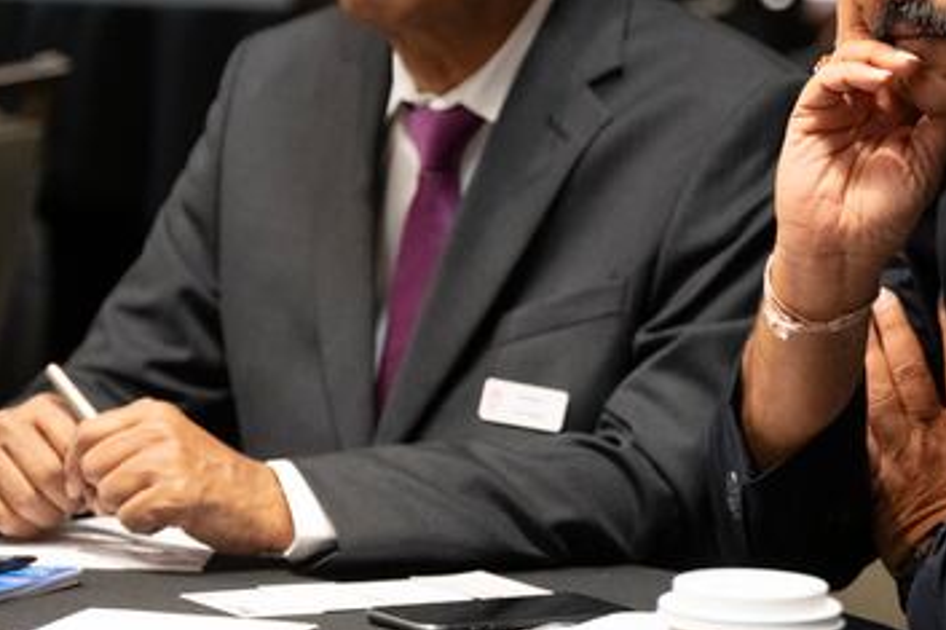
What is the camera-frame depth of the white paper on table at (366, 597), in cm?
412.0
